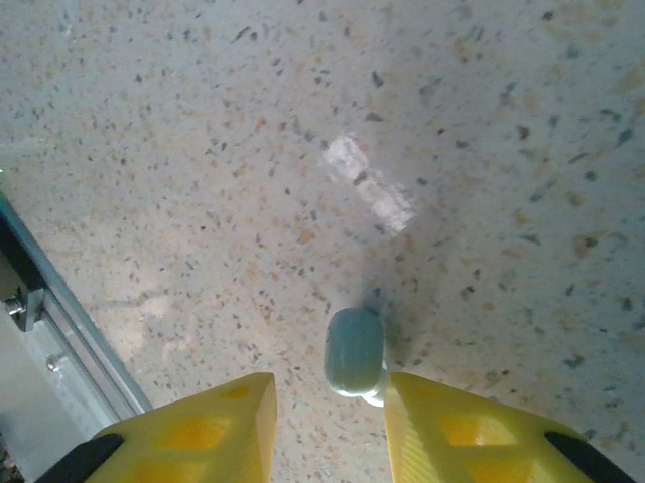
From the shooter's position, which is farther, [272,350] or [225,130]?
[272,350]

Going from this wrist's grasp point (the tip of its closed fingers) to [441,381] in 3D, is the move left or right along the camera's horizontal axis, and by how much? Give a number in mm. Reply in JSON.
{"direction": "right", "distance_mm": 28}

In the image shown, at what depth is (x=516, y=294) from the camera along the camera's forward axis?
0.265 feet

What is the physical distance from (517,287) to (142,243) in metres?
0.140

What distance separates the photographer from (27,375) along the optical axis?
346 millimetres

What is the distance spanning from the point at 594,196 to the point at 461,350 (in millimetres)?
44

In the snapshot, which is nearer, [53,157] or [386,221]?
[386,221]

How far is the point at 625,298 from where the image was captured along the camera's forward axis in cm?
7.0

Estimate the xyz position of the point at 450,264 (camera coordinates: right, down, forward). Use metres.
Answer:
(0.028, 0.004, 0.087)

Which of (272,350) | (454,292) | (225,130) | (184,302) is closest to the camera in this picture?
(454,292)

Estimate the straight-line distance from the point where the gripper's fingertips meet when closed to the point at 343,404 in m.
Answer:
0.033

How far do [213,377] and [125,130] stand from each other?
0.103 metres

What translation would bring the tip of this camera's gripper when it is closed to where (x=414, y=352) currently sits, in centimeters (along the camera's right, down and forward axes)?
(2.2, -0.7, 0.7)

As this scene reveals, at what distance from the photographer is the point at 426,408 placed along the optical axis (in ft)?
0.234

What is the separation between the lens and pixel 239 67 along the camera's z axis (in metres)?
0.103

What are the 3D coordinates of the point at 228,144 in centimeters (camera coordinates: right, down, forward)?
(-2.8, -2.9, 11.5)

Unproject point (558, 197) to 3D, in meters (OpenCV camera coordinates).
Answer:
(0.042, -0.009, 0.071)

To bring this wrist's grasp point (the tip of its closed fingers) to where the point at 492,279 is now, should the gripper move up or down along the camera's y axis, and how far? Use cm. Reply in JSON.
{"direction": "up", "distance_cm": 2.8}

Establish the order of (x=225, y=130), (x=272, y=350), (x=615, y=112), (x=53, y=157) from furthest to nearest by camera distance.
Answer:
(x=53, y=157), (x=272, y=350), (x=225, y=130), (x=615, y=112)

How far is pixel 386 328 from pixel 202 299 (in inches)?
3.06

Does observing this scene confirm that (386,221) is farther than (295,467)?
No

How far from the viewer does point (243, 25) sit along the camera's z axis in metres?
0.098

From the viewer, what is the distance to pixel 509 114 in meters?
0.071

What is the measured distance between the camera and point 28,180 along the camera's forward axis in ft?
0.690

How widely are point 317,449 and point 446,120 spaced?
0.117 metres

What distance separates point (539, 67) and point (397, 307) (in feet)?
0.194

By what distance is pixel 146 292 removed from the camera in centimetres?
17.4
